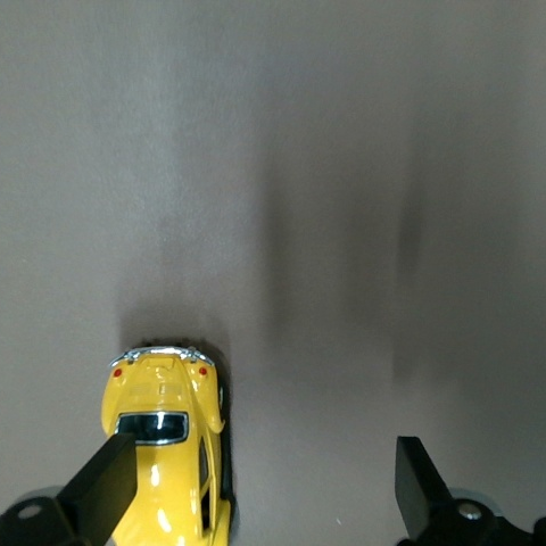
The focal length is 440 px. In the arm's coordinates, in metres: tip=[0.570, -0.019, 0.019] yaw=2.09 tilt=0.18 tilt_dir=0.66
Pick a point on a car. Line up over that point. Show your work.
Car: pixel (170, 449)
Spot straight below the gripper: (270, 405)
Gap right in the picture ~ -0.034 m
Gap up in the picture ~ 0.005 m (as if seen from straight overhead; perspective puts the point's pixel below the landing spot)
Picture right, in the arm's axes = (cos(yaw), sin(yaw)) = (cos(2.09), sin(2.09)) = (-0.496, 0.868)
Picture up, in the arm's axes = (-sin(yaw), cos(yaw)) = (-0.868, -0.496)
Move = gap right * picture right + gap up * picture up = -0.034 * (-0.496, 0.868) + 0.005 * (-0.868, -0.496) = (0.013, -0.032) m
Target = tip + move = (0.570, -0.019) + (0.013, -0.032) = (0.583, -0.051) m
Length of the move = sqrt(0.013**2 + (-0.032)**2) = 0.035 m
Lined up before the move (within 0.02 m)? 0.035 >= 0.02, so no
